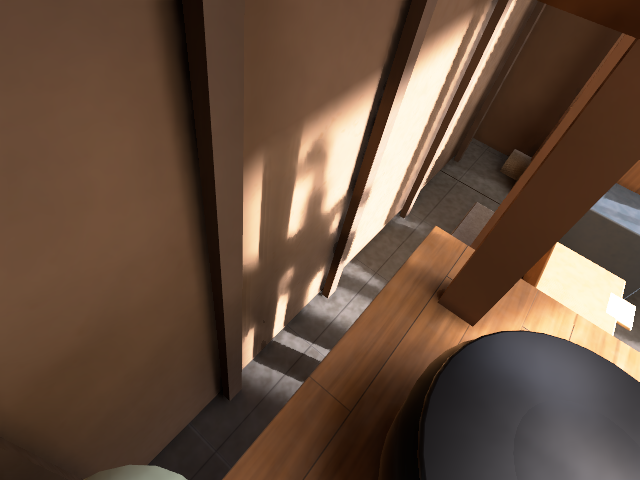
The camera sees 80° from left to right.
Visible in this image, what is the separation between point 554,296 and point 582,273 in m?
0.291

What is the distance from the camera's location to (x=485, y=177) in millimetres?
2975

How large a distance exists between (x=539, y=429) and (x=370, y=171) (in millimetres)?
963

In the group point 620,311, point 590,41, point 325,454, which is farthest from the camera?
point 590,41

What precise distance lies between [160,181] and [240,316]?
1.976 feet

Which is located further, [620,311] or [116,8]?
[620,311]

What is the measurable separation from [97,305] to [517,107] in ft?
10.574

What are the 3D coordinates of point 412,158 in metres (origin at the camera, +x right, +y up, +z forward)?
(0.492, 0.434, 2.014)

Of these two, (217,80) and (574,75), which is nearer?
(217,80)

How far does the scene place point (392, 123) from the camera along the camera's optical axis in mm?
1261

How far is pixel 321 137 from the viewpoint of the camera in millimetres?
1045

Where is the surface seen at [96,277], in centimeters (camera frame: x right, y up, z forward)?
(-39.3, -6.6, 66.6)

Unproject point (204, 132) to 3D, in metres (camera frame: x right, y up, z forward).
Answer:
(-0.188, 0.175, 0.614)

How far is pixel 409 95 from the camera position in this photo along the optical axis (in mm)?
1419

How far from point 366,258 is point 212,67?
5.932 ft

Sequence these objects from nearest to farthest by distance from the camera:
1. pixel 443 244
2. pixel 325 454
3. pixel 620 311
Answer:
1. pixel 325 454
2. pixel 443 244
3. pixel 620 311

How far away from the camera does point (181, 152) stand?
65.8cm

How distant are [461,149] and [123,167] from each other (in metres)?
2.838

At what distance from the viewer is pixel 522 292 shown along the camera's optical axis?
3.705ft

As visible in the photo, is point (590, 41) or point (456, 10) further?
point (590, 41)

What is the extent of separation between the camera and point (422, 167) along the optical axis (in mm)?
2219

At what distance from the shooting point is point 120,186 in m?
0.595

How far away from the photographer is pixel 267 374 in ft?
5.640
